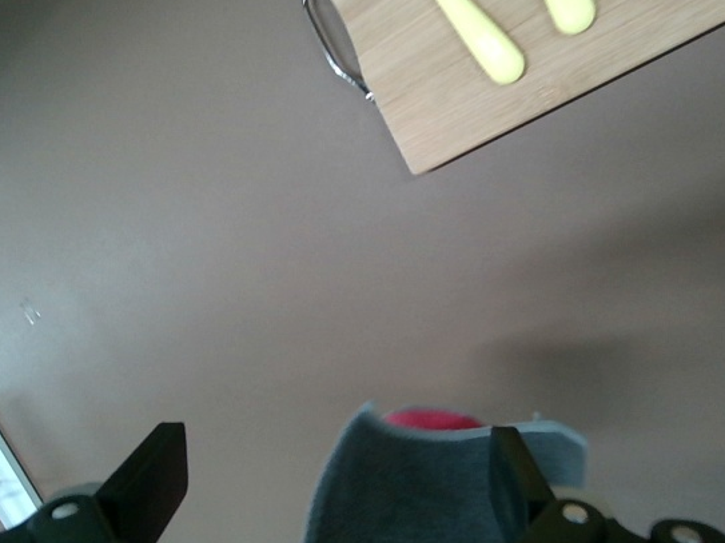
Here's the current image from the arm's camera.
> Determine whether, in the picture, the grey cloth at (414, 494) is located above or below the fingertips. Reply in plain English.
The grey cloth at (414, 494) appears below the fingertips in the picture.
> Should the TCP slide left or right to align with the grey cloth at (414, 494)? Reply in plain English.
To grasp the grey cloth at (414, 494), the jaws have to slide right.
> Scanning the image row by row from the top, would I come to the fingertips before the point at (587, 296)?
No.
